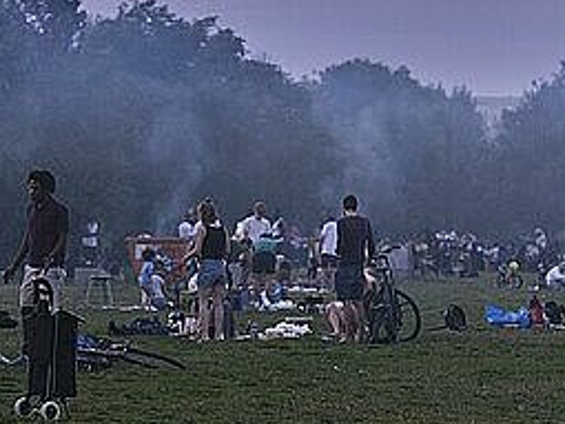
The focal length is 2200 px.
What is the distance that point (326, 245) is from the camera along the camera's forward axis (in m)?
39.2

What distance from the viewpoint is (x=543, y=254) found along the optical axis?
2910 inches

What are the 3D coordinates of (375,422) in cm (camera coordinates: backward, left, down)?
(-1817, -77, 173)

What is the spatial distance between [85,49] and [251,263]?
35467 millimetres

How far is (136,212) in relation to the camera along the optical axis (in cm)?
6643

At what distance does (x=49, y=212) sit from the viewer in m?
20.0

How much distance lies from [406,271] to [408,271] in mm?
209

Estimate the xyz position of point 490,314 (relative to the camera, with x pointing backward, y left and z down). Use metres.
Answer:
(-36.48, -3.43, 1.68)

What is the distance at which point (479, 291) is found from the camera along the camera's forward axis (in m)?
54.7

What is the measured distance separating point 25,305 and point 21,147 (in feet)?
143

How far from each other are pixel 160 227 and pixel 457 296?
2001cm

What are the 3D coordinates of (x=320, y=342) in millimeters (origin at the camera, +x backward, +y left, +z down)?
(-29737, -507, 1765)

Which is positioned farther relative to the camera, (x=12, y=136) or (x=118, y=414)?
(x=12, y=136)

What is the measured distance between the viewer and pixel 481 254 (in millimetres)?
76263

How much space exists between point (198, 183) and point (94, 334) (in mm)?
43493

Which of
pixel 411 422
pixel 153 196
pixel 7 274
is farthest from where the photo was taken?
pixel 153 196

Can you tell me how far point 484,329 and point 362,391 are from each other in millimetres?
13427

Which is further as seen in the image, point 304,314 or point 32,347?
point 304,314

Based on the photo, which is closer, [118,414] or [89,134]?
[118,414]

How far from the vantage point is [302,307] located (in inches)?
1553

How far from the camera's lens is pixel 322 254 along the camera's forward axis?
126ft

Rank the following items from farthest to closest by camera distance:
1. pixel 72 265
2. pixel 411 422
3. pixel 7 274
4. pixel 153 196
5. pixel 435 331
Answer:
pixel 153 196
pixel 72 265
pixel 435 331
pixel 7 274
pixel 411 422

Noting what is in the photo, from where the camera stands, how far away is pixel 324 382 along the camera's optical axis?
74.4ft
